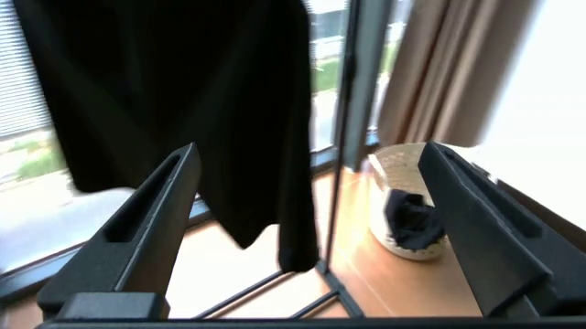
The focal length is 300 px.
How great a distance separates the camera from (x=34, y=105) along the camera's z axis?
0.884 meters

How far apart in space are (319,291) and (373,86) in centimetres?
87.2

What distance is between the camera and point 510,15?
1.016 m

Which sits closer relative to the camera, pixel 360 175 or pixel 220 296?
pixel 220 296

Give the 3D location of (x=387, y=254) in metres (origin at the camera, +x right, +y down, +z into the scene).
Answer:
(0.392, 0.354, 1.201)

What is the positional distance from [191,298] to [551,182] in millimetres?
1481

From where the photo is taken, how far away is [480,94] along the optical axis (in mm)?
1173

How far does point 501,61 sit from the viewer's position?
3.586 ft

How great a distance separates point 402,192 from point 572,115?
68.2cm

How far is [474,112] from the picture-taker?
121.4 cm

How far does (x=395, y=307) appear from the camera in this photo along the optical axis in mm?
1038

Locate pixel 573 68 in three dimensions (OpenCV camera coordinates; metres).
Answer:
(0.983, -0.342, 1.025)

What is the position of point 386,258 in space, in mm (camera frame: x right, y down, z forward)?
(383, 365, 1186)

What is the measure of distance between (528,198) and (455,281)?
0.546 m

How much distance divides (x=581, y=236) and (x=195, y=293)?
4.931 ft

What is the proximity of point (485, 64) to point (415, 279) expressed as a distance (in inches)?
33.67

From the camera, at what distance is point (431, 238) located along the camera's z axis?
99.9 centimetres

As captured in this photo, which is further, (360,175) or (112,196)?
(360,175)

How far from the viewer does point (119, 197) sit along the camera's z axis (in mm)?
1155

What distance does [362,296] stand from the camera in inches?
42.24

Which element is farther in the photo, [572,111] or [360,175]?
[360,175]
